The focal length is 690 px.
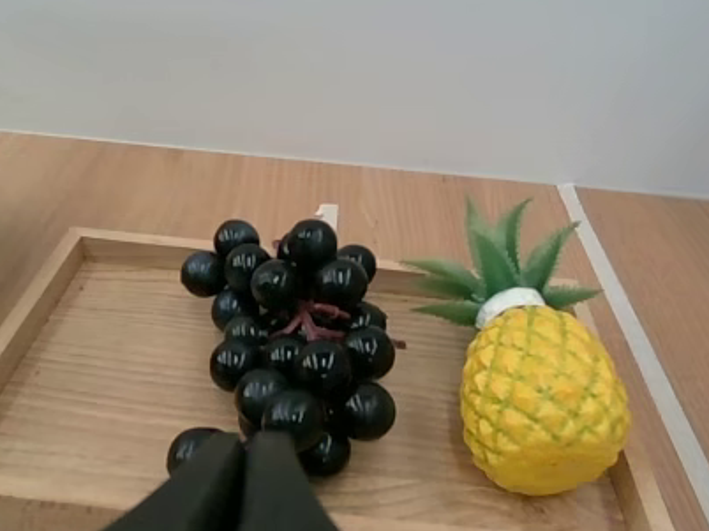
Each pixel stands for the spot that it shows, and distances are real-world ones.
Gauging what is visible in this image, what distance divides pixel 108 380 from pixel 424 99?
28.0cm

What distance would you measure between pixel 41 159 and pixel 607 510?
1.299 feet

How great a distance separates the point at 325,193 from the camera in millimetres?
452

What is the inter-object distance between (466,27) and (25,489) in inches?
13.95

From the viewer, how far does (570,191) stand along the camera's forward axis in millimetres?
486

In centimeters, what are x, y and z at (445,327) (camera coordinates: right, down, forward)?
(4.4, 3.0, 33.6)

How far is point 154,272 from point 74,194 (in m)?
0.112

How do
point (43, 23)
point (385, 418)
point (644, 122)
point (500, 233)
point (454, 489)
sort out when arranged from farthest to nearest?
point (644, 122)
point (43, 23)
point (500, 233)
point (454, 489)
point (385, 418)

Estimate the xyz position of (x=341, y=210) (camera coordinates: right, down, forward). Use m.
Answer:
(-0.009, -0.034, 0.435)

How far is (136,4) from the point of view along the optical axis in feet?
1.404

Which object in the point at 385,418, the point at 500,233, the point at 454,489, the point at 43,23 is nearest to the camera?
the point at 385,418

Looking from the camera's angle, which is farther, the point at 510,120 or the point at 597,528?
the point at 510,120

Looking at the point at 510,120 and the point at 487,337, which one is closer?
the point at 487,337

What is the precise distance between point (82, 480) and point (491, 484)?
0.152 metres

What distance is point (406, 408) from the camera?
291 mm

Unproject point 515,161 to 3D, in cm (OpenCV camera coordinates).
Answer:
(11.2, -7.2, 48.4)

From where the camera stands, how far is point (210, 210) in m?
0.420

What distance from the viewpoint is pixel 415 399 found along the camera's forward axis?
29.5 centimetres

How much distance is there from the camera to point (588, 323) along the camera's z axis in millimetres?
325

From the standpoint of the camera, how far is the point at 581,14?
0.426 m

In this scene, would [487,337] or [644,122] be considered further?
[644,122]

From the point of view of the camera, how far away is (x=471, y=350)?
0.872ft

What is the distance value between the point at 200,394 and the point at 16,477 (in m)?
0.075
